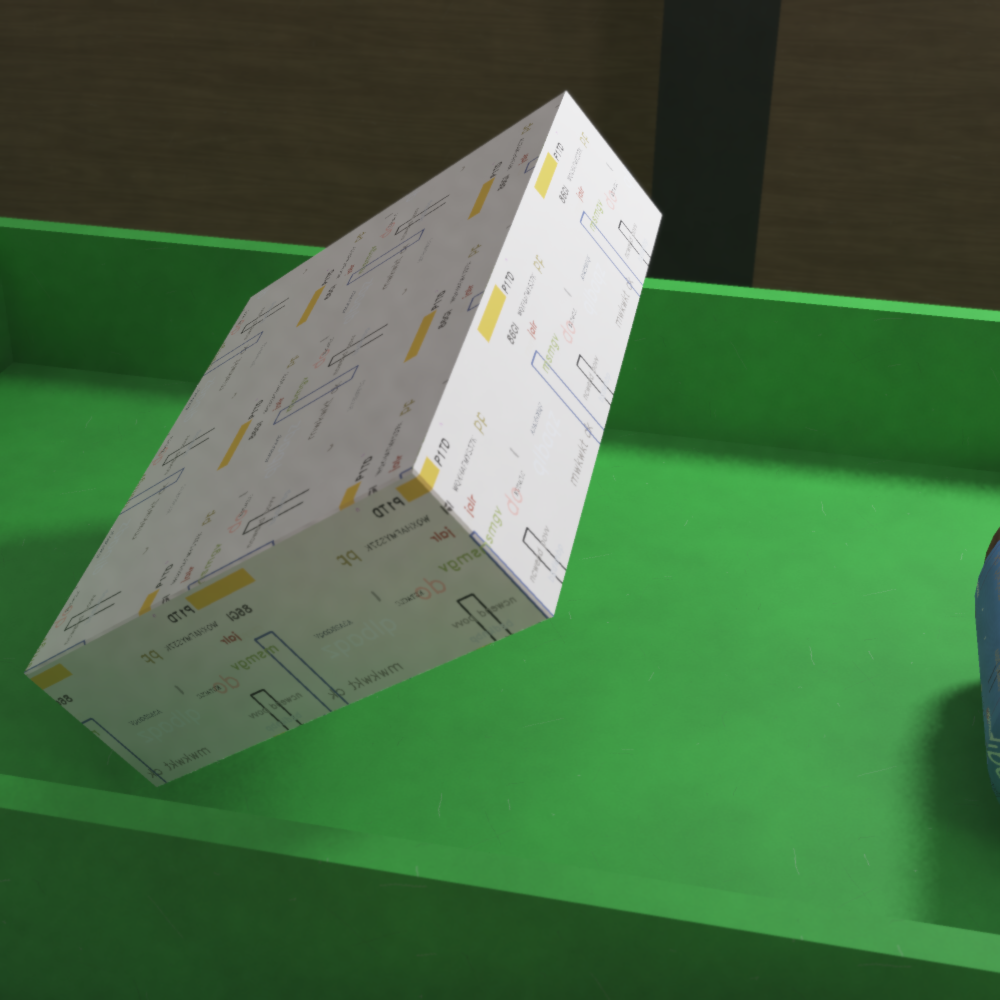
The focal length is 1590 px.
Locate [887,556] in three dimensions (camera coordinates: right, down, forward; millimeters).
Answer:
(159, 23, 650)

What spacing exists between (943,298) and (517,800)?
249.6cm

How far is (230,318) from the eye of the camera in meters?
0.762

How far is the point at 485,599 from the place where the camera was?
0.417 metres

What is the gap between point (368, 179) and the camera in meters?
2.892

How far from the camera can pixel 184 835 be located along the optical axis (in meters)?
0.390

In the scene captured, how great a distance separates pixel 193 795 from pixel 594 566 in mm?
199

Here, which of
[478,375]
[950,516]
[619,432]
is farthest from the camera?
[619,432]

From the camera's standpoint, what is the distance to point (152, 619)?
450 millimetres

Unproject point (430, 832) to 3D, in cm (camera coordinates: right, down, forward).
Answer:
(-2.2, 10.5, 49.9)

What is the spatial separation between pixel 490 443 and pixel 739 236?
1.898 meters

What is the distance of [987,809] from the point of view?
513mm

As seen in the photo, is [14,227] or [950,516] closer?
[950,516]

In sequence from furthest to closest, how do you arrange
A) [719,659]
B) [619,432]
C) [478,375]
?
[619,432] > [719,659] > [478,375]

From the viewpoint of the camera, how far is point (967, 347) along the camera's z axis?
69.1 cm

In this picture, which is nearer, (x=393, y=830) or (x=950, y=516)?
(x=393, y=830)

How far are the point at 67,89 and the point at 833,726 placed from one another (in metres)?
2.646

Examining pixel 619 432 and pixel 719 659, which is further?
pixel 619 432

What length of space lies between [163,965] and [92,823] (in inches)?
1.86

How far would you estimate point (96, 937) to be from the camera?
41.3 cm

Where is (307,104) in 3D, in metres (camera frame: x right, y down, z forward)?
(-0.345, -0.708, 2.841)

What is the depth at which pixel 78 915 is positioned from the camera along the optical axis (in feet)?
1.347

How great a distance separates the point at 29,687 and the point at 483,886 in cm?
24.8
